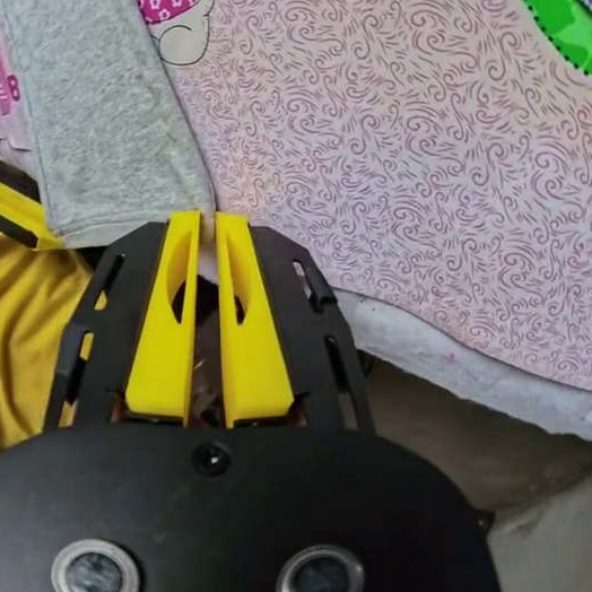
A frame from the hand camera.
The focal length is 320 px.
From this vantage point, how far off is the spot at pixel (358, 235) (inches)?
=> 6.0
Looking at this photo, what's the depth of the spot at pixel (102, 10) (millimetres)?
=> 120
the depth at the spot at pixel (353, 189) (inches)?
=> 5.5
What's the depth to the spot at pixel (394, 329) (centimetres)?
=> 17.5
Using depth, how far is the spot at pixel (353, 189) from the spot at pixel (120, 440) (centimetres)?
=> 12.9
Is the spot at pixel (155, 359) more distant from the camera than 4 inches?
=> No
